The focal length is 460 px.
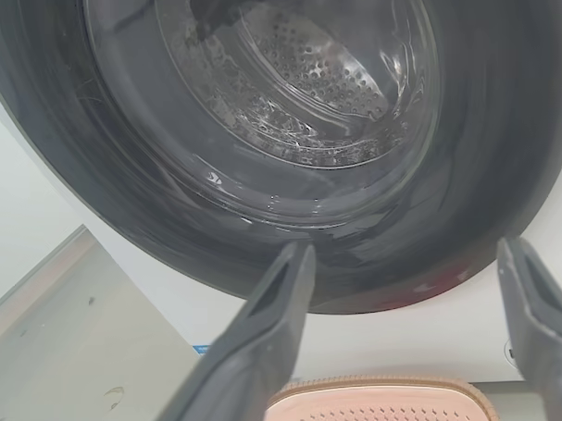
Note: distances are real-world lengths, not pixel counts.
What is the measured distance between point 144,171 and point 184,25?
0.441 ft

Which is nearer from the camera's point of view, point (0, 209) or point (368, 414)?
point (368, 414)

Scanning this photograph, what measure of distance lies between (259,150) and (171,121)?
83 mm

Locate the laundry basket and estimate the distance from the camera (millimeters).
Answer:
(373, 414), 503 millimeters

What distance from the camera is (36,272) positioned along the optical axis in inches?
50.03

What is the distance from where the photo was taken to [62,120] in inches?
16.46

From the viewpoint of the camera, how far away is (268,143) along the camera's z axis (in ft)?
1.563

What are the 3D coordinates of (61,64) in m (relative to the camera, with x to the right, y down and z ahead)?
(-0.165, -0.113, 0.404)

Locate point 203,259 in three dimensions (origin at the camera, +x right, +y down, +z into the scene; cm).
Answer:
(-7.2, 4.8, 47.7)

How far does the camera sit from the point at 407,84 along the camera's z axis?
378mm

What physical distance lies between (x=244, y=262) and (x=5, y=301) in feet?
3.097

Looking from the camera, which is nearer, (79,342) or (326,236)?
(326,236)

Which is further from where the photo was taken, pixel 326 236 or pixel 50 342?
pixel 50 342

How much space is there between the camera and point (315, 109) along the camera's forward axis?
0.448m

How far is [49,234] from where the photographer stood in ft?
4.269

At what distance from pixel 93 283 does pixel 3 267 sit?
0.623ft

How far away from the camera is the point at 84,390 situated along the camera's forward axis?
90.1cm

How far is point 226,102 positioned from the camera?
460 millimetres
